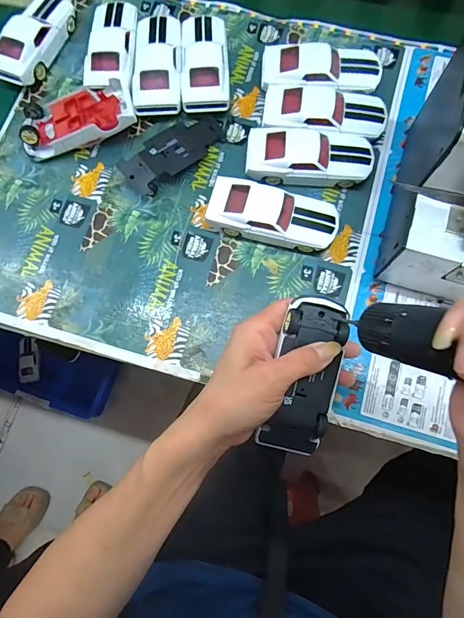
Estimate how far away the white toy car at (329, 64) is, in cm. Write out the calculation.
Opposite edges: (261, 63), (382, 69)
Actual size ≈ 13.5 cm
Size in the image = sqrt((382 - 261)^2 + (69 - 63)^2) = 121 px
Focal length ≈ 380 px
Distance from the camera = focal length * actual size / size in the image = 380 * 13.5 / 121 = 42.4 cm
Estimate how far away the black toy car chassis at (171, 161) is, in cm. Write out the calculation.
Opposite edges: (128, 185), (218, 120)
Actual size ≈ 12.1 cm
Size in the image = sqrt((218 - 128)^2 + (185 - 120)^2) = 111 px
Distance from the camera = focal length * actual size / size in the image = 380 * 12.1 / 111 = 41.4 cm
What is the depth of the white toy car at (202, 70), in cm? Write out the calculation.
Opposite edges: (205, 15), (205, 112)
Actual size ≈ 11.1 cm
Size in the image = 112 - 15 = 97 px
Distance from the camera = focal length * actual size / size in the image = 380 * 11.1 / 97 = 43.5 cm
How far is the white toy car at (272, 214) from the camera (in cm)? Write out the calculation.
Opposite edges: (209, 197), (337, 232)
Actual size ≈ 13.4 cm
Size in the image = sqrt((337 - 209)^2 + (232 - 197)^2) = 133 px
Distance from the camera = focal length * actual size / size in the image = 380 * 13.4 / 133 = 38.3 cm
